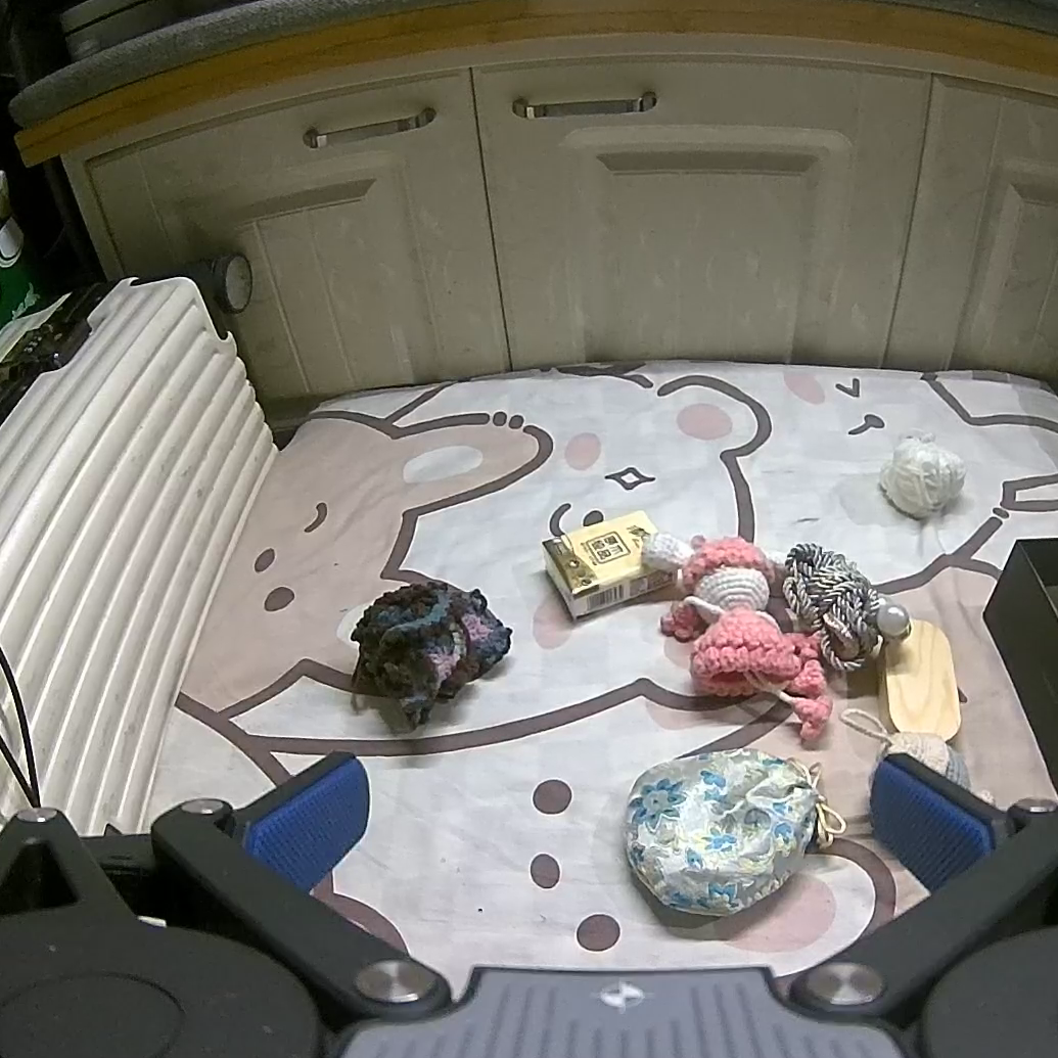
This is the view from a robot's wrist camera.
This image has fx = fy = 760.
Prompt: Is the floral pouch near 721,830 too wide for a 6cm grip?
(1) No
(2) Yes
Response: 2

Prompt: To get to the pink crocheted doll near 726,577, does the floral pouch near 721,830 need to travel up or down in the frame?
(1) down
(2) up
Response: 2

